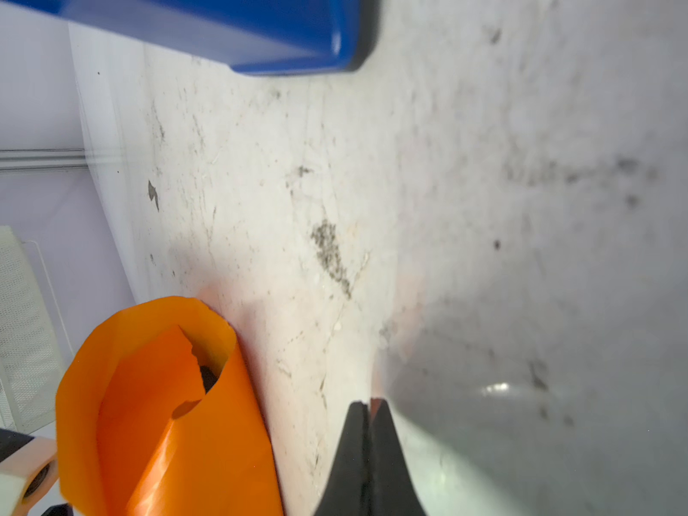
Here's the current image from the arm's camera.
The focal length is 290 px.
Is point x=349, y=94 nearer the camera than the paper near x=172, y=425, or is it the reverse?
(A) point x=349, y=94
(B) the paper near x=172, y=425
(A) point x=349, y=94
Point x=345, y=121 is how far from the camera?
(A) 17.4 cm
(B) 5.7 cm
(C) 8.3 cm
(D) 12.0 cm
(C) 8.3 cm
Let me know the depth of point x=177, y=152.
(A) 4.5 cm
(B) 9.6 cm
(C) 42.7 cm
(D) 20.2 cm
(D) 20.2 cm
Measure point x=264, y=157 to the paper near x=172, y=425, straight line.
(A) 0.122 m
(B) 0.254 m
(A) 0.122 m
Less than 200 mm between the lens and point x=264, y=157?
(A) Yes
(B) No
(A) Yes
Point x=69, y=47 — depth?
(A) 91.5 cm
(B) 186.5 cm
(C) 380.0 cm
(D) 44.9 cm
(D) 44.9 cm
